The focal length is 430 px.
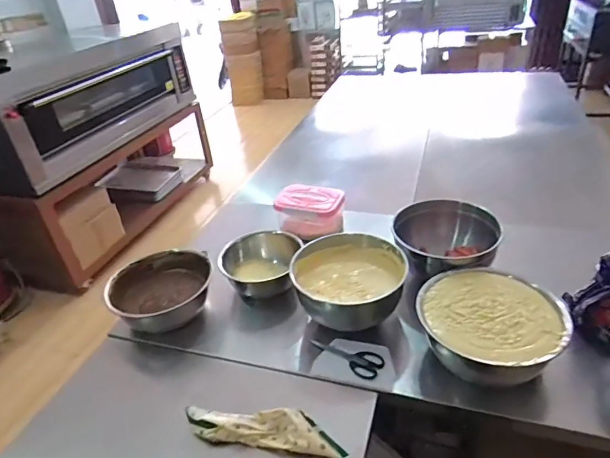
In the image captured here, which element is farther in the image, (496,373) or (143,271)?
(143,271)

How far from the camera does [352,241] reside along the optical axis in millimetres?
1154

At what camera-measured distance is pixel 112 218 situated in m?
2.66

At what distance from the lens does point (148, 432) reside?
1025 mm

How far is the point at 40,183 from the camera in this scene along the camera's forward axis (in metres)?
2.31

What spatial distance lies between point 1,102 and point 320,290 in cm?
195.5

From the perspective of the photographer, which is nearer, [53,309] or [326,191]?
[326,191]

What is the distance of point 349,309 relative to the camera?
1052 mm

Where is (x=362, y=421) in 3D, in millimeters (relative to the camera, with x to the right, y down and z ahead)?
(118, 394, 879)

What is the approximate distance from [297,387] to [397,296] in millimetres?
332

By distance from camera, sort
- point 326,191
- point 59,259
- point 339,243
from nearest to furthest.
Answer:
point 339,243
point 326,191
point 59,259

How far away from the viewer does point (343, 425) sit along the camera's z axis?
0.88 metres

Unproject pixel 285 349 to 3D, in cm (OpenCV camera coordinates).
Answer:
(-5.2, 33.1, 118.2)

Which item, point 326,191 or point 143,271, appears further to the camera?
point 326,191

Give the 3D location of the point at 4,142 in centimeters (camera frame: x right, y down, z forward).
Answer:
(-149.4, -43.2, 213.3)

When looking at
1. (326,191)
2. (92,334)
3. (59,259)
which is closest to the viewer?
(326,191)

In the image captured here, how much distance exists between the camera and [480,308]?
3.131 ft

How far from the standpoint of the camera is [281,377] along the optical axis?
3.234 feet

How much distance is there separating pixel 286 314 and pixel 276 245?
211mm

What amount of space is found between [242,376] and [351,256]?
412 millimetres

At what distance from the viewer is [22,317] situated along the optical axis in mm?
2447

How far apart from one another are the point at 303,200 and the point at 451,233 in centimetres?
49.4

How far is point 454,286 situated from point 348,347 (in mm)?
293
